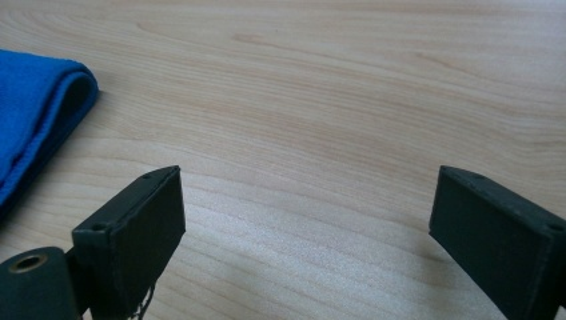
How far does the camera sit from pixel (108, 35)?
23 centimeters
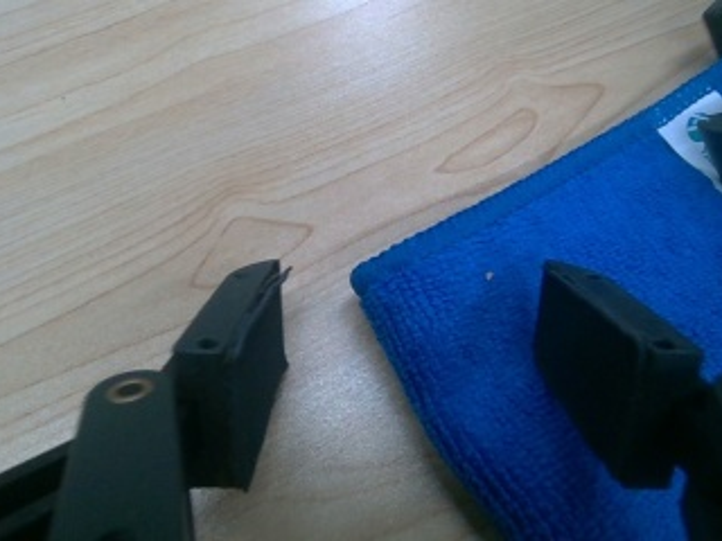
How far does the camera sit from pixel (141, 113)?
13 centimeters
